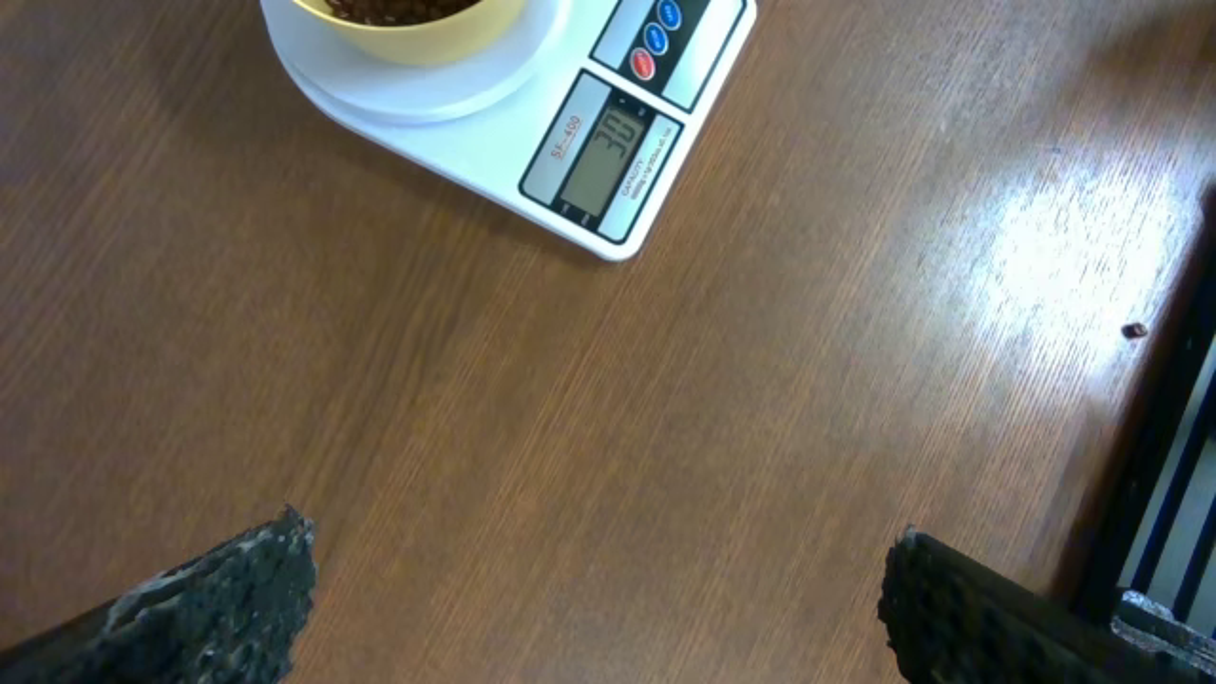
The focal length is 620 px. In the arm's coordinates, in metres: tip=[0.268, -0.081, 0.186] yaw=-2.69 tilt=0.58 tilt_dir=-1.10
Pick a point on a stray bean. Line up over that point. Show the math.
Stray bean: at (1135, 331)
Going straight down, the gripper lands at: (611, 464)
Offset right in the image ≈ 0.262 m
Offset up in the image ≈ 0.068 m
Image right, in the arm's axes = (cos(yaw), sin(yaw)) = (cos(-2.69), sin(-2.69)) = (-0.900, -0.436)
Image up, in the arm's axes = (-sin(yaw), cos(yaw)) = (0.436, -0.900)
Move = offset right × image right + offset up × image up = 0.262 × (-0.900, -0.436) + 0.068 × (0.436, -0.900) = (-0.206, -0.175) m
New position = tip + move = (0.268, -0.081) + (-0.206, -0.175) = (0.062, -0.256) m
Distance to move = √((-0.206)² + (-0.175)²) = 0.270 m
Lined up before the move (within 0.02 m)? 0.270 ≥ 0.02, so no
